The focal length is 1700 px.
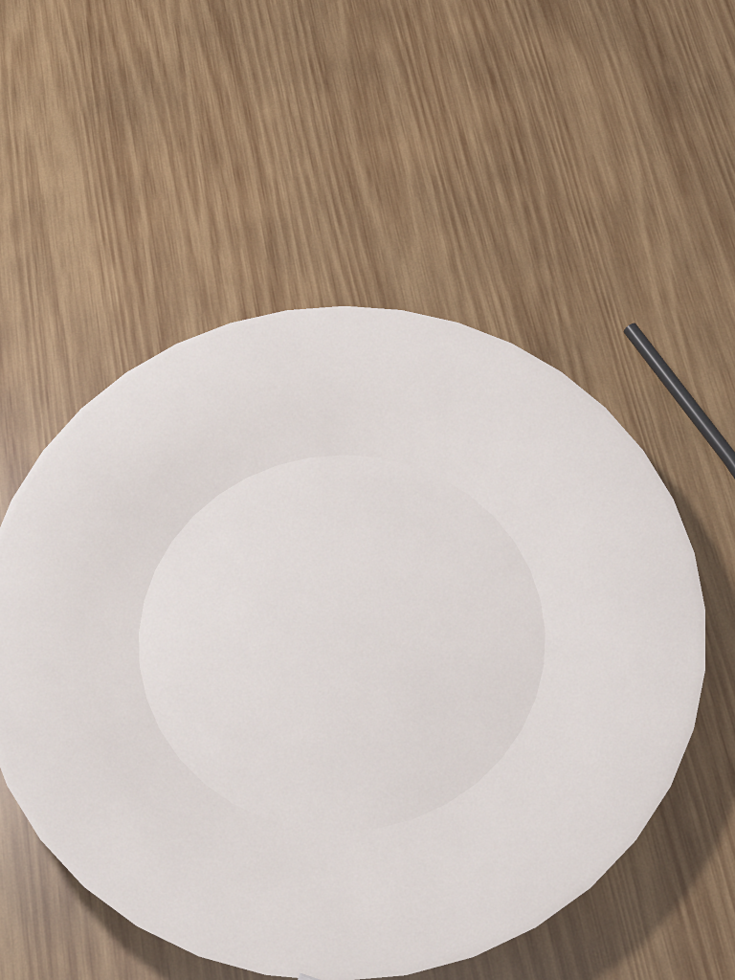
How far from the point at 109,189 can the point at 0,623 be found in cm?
19.8

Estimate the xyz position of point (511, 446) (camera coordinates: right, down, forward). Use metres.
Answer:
(0.051, -0.016, 0.608)

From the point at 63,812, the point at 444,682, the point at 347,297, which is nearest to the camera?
the point at 63,812

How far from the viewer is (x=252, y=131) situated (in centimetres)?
69.0

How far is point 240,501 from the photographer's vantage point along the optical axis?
607mm

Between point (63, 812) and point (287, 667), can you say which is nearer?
point (63, 812)

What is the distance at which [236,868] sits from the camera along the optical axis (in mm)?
539

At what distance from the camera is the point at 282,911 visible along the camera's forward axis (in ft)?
1.731

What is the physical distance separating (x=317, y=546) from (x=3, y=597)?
0.109 meters

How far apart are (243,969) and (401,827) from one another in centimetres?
6.7

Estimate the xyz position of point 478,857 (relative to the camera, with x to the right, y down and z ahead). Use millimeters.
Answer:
(35, 116, 538)

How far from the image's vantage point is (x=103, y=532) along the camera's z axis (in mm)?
594

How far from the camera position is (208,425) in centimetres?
61.3

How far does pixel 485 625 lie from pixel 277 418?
108mm

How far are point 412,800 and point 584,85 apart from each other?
0.312m

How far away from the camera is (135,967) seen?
1.756ft

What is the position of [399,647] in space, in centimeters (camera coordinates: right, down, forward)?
(1.1, 5.4, 58.0)

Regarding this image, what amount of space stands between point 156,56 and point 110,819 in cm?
33.0

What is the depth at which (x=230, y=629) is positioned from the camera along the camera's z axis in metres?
0.584

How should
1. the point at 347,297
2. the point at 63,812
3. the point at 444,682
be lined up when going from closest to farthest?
the point at 63,812 → the point at 444,682 → the point at 347,297

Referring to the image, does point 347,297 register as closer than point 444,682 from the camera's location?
No

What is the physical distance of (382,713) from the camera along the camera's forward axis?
0.569 meters
